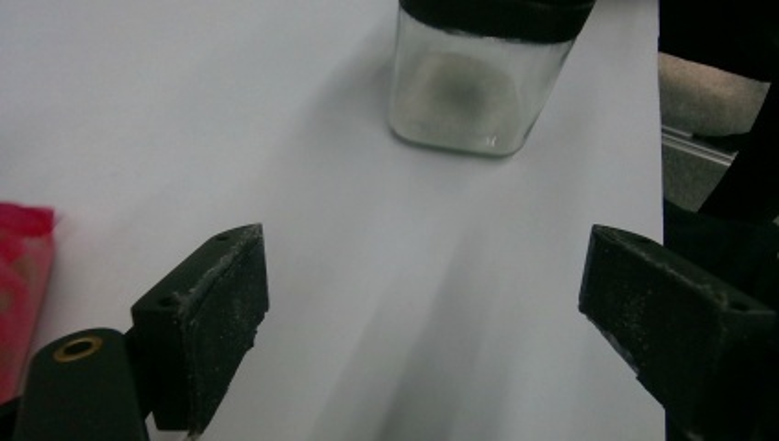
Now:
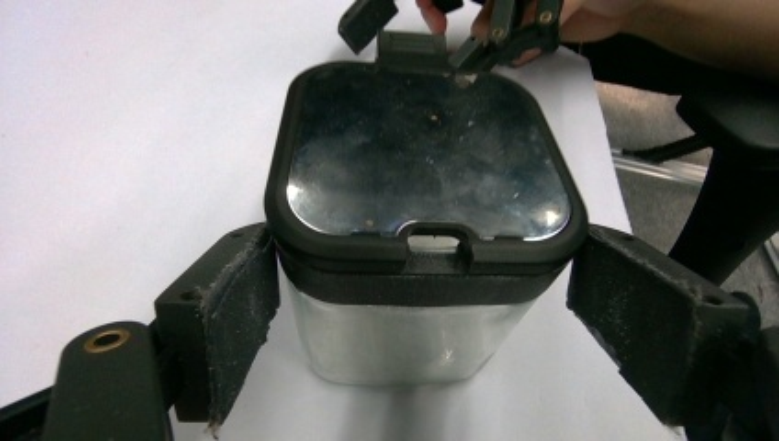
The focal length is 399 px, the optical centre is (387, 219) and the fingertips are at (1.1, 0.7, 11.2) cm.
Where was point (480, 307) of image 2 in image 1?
[525, 44]
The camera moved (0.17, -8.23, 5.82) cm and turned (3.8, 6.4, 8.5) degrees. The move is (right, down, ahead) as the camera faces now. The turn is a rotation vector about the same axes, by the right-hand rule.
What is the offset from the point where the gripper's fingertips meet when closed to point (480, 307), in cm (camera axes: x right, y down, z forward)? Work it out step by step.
Same point in image 1: (525, 44)
Lens distortion: small
Without the rotation = (525, 44) rotated by (-3.8, -6.4, -8.5) degrees = (450, 65)
Parallax in y = 65 - 307 = -242 px
Pixels from centre = 65 - 219 = -154 px
Depth = (focal length * move down - pixels from centre * move ahead) / parallax = (399 * (-8.23) - (-154) * 5.82) / (-242) = (-3283.77 - (-896.28)) / (-242) = -2387.49 / (-242) = 9.9 cm
Right of the camera = (x - centre x) * depth / focal length = (480 - 387) * 9.9 / 399 = 2.3 cm
Down from the camera = (y - centre y) * depth / focal length = (307 - 219) * 9.9 / 399 = 2.2 cm
Offset = (right, down, depth) - fingertips = (2.3, 2.2, 9.9) - (1.1, 0.7, 11.2) = (1.2, 1.5, -1.3) cm
Between the fingers? yes
